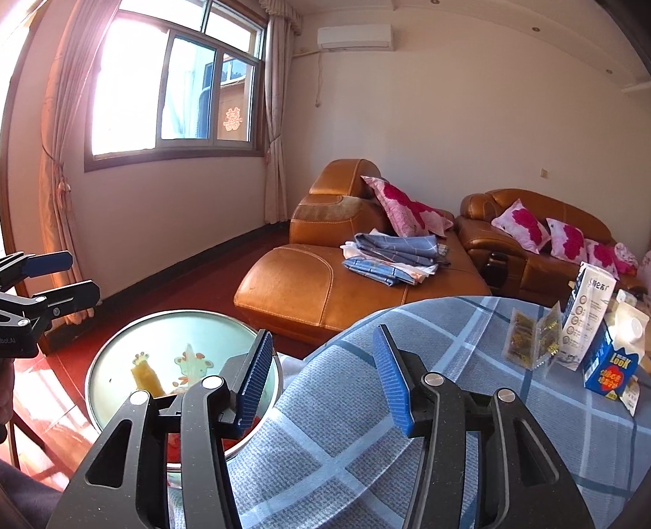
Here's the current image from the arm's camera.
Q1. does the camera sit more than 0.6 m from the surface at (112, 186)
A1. Yes

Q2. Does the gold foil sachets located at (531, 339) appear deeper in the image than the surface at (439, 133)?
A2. No

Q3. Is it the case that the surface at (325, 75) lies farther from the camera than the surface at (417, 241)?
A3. Yes

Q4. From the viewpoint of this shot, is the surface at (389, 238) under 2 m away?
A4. Yes

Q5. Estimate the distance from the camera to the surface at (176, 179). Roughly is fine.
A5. Roughly 1.5 m

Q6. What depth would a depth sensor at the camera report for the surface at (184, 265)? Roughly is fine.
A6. Roughly 1.7 m

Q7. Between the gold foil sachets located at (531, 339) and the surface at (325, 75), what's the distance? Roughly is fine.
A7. Roughly 2.9 m

